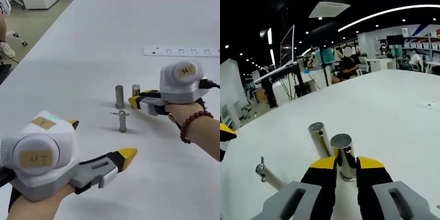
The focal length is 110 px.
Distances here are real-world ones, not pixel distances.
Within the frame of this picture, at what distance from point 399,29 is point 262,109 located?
265.91 inches

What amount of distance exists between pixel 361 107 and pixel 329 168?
0.215 meters

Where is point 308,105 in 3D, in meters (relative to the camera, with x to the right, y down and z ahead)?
(-0.079, -0.017, 0.378)

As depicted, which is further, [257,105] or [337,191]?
[257,105]

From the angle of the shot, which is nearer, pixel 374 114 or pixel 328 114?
pixel 374 114

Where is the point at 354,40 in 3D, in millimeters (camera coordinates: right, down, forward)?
(1223, -3786, 4785)

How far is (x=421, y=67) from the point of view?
8.249ft

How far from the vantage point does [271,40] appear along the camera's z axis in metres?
3.076

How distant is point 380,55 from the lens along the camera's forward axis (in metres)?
3.708

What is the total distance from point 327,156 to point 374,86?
0.379 metres

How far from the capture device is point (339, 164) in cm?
10.0

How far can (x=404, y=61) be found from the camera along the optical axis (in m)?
3.396

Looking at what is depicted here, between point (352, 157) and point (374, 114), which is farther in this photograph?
point (374, 114)

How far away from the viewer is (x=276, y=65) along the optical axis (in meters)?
4.260

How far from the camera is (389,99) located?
0.909ft

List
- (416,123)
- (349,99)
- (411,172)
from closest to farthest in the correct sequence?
(411,172)
(416,123)
(349,99)

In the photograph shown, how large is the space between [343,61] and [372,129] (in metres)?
2.310

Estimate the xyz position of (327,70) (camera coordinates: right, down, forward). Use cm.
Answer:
(-5.5, -77.9, 201.5)

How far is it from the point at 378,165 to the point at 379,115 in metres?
0.160

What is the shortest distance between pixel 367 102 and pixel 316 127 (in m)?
0.219

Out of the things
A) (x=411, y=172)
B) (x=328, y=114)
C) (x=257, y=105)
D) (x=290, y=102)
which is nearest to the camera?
(x=411, y=172)

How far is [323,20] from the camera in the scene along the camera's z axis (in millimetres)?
3080

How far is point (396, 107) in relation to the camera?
23.1 cm
